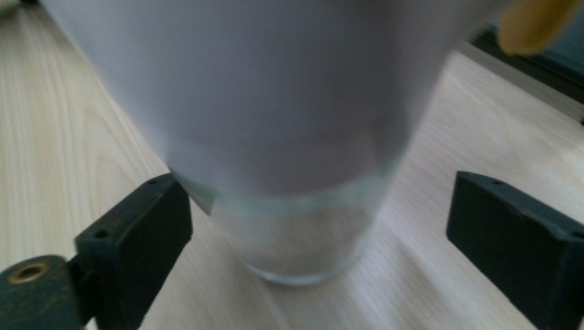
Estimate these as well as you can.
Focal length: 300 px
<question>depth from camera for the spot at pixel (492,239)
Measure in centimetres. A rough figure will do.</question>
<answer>The spot at pixel (492,239) sits about 8 cm away.</answer>
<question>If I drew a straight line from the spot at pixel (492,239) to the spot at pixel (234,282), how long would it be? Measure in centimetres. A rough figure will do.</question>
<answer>About 10 cm, straight-line.</answer>
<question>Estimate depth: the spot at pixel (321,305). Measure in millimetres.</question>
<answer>Roughly 120 mm from the viewpoint.</answer>
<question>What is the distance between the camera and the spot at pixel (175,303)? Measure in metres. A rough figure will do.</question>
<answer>Estimated at 0.12 m.</answer>
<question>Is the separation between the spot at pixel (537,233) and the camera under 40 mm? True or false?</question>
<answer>false</answer>
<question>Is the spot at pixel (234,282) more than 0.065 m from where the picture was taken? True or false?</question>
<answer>true</answer>
